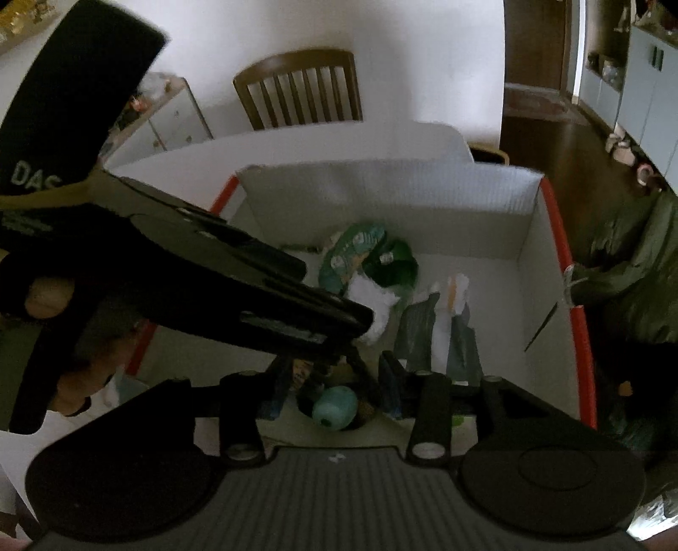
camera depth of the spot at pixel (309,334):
4.6 inches
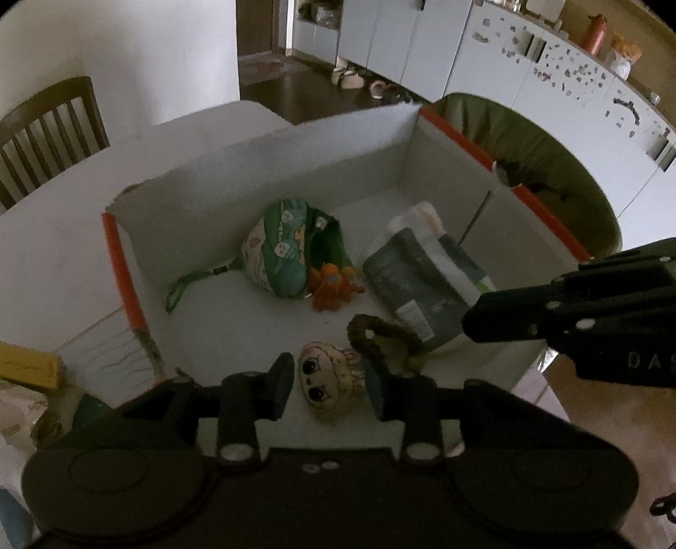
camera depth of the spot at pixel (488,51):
44.0 inches
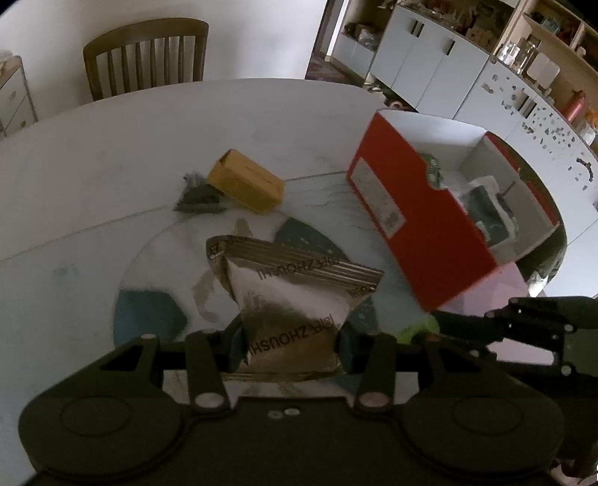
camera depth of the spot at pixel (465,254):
8.3 inches
